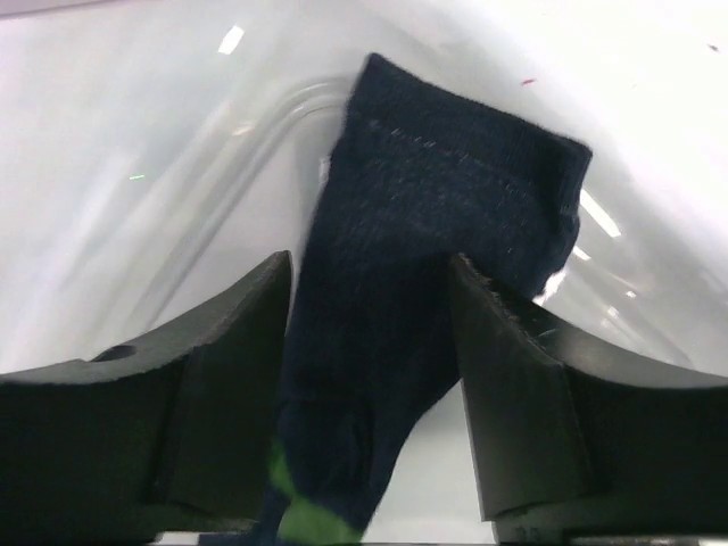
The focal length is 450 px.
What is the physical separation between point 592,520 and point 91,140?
0.166 metres

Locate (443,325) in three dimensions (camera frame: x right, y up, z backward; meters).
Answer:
(0.023, -0.025, -0.144)

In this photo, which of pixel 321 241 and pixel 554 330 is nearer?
pixel 554 330

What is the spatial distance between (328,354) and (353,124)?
7.1 centimetres

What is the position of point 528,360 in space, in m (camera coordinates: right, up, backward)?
(0.028, -0.021, -0.081)

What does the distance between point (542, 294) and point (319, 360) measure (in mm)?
71

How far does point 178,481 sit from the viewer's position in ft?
0.239

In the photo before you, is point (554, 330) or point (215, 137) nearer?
point (554, 330)

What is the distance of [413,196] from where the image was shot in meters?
0.136

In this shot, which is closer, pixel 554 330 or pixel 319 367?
pixel 554 330

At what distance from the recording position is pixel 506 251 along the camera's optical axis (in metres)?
0.134

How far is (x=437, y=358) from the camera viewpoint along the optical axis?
0.480 feet

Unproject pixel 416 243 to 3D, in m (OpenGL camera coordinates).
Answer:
(0.014, 0.001, -0.137)

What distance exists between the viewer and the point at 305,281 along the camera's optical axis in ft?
0.464

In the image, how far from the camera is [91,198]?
0.152m

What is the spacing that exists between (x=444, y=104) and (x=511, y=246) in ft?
0.152

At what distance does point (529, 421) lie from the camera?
0.080 metres

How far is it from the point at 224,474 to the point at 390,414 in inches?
2.52

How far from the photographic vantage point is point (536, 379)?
7.7cm

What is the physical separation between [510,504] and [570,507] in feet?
0.092

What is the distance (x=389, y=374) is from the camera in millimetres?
142
